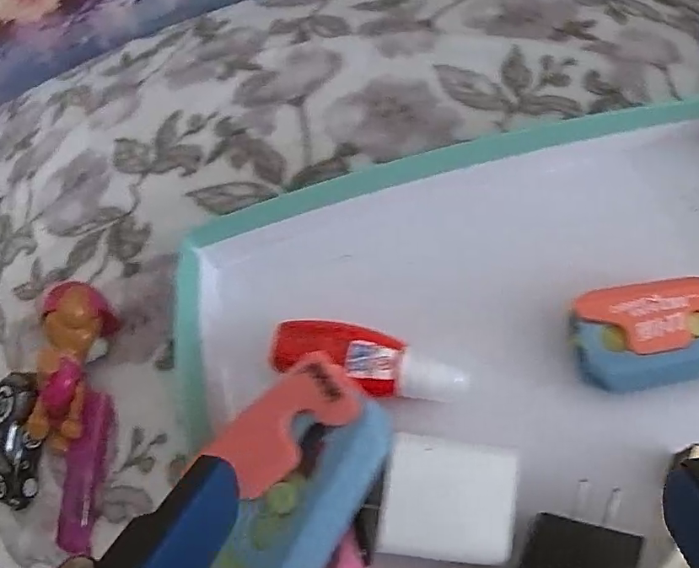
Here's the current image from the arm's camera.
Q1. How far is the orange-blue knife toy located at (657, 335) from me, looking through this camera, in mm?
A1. 166 mm

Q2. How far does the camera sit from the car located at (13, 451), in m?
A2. 0.215 m

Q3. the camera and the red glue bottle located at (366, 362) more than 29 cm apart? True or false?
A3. false

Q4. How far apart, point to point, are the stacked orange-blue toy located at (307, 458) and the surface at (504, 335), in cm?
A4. 9.5 cm

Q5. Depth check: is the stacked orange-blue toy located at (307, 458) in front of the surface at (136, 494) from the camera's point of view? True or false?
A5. true

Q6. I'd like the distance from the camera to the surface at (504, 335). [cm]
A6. 20.2 cm

